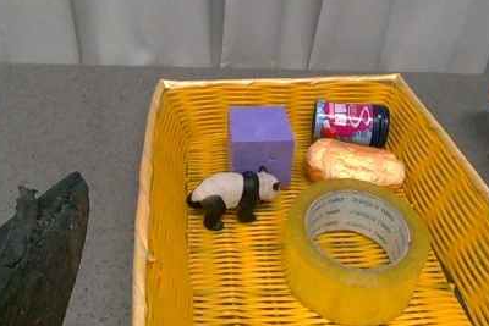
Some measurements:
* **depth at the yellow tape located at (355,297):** 35 centimetres
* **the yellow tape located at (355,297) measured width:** 10 centimetres
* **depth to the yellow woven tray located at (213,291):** 39 centimetres
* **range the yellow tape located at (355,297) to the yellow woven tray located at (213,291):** 11 centimetres
